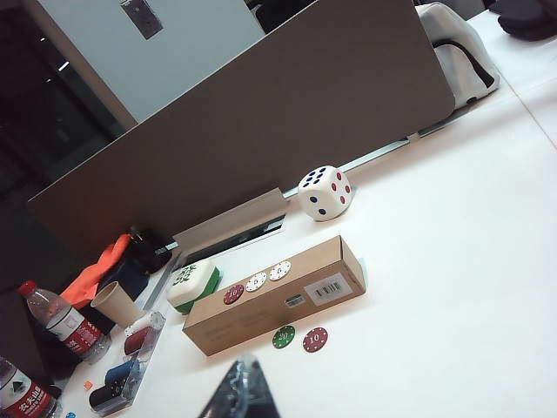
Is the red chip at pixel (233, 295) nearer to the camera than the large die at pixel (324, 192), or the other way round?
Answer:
Checking the large die at pixel (324, 192) against the red chip at pixel (233, 295), the one with less depth is the red chip.
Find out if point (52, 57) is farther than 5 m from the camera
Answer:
no
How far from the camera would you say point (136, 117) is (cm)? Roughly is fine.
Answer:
The distance between the lens and point (136, 117) is 231 cm.
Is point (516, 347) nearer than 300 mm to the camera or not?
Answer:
no
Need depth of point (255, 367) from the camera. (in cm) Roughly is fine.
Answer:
The estimated depth of point (255, 367) from the camera is 57 cm.
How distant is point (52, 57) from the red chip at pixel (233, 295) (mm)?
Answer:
A straight line from the red chip at pixel (233, 295) to point (52, 57) would be 3077 mm long.
